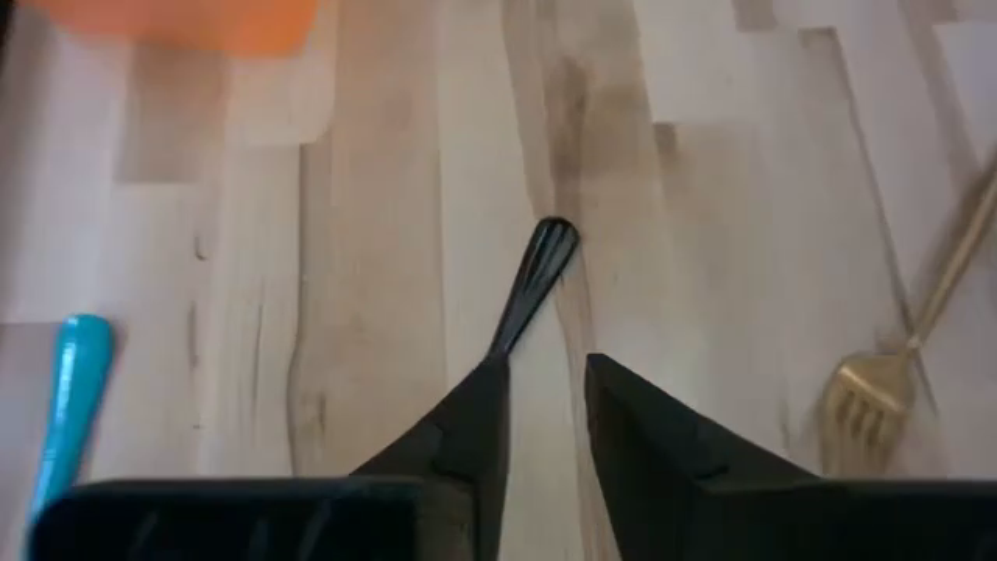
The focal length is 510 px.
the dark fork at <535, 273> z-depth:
190 mm.
